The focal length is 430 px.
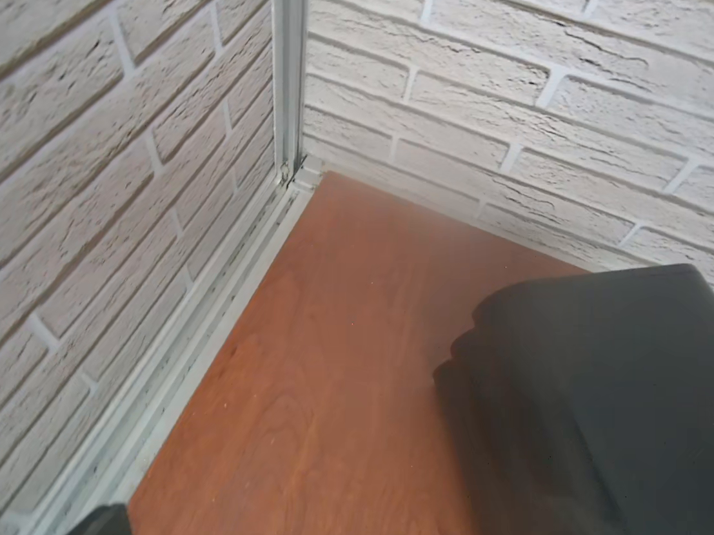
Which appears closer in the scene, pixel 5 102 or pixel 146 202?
pixel 5 102

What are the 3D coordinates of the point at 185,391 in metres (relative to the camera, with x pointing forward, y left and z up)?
(0.442, 0.179, -0.121)

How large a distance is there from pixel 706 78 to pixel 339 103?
1.403 ft

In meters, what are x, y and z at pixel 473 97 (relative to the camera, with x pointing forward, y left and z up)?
(0.563, -0.148, 0.203)

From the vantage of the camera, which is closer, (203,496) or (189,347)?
(203,496)

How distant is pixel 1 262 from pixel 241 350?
249mm

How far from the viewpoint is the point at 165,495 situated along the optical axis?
386mm

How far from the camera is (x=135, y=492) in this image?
1.260ft

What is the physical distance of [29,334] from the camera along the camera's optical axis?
11.94 inches

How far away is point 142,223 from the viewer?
39.1 centimetres

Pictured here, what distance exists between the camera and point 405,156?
2.157 feet

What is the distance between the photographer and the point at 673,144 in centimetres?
51.6

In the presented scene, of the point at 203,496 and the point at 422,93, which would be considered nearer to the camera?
the point at 203,496

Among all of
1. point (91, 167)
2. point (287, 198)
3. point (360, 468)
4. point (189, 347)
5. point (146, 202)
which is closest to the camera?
point (91, 167)

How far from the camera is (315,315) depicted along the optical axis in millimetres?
510

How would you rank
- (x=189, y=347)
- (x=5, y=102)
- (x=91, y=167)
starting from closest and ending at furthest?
(x=5, y=102) → (x=91, y=167) → (x=189, y=347)

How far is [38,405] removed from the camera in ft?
1.101

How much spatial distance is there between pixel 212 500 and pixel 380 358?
0.213 metres

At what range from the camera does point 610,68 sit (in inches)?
19.14

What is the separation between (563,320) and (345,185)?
0.372 meters

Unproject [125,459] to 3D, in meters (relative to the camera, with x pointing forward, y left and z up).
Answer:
(0.400, 0.220, -0.171)

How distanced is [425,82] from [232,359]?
15.94 inches

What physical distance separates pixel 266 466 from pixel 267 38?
43.5cm
